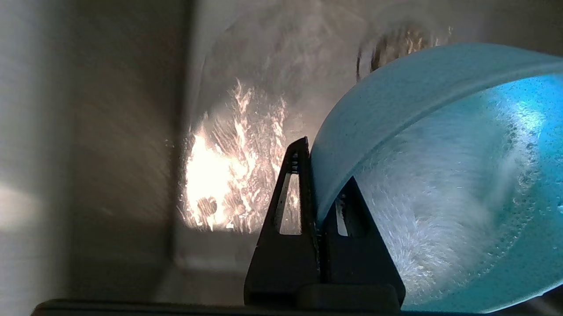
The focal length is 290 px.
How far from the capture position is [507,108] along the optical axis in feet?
0.43

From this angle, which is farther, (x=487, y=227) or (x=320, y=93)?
(x=320, y=93)

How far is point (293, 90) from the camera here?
294 mm

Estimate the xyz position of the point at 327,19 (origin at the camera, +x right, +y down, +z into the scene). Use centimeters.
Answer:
(4.4, -14.1, 28.1)

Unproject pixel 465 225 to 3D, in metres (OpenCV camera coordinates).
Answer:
(0.106, 0.037, 0.164)

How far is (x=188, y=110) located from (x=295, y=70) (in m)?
0.11

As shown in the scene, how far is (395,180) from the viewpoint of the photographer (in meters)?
0.16

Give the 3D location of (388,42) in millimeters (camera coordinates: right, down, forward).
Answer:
(112, -126, 298)

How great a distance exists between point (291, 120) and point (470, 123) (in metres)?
0.19

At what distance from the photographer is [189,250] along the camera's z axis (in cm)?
31.7

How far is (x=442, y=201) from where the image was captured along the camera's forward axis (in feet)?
0.54

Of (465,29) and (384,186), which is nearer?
(384,186)

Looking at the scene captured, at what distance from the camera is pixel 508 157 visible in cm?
14.6

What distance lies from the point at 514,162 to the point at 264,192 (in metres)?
0.23

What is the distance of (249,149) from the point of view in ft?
1.00

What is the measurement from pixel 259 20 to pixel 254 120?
0.10 meters

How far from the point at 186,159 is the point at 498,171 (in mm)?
257

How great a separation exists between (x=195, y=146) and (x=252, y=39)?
4.72 inches

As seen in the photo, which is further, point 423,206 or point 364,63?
point 364,63

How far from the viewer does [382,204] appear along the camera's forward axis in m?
0.16

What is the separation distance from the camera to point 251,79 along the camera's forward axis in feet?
0.93
